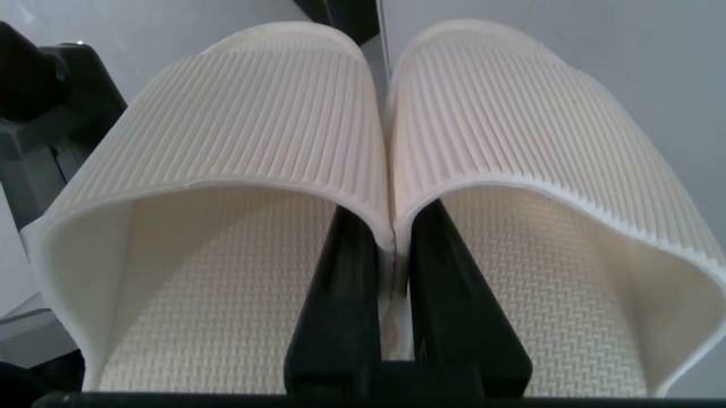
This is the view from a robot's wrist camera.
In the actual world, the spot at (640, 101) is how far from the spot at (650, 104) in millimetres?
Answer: 9
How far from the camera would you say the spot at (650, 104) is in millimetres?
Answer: 335
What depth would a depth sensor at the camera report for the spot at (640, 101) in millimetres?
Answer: 340
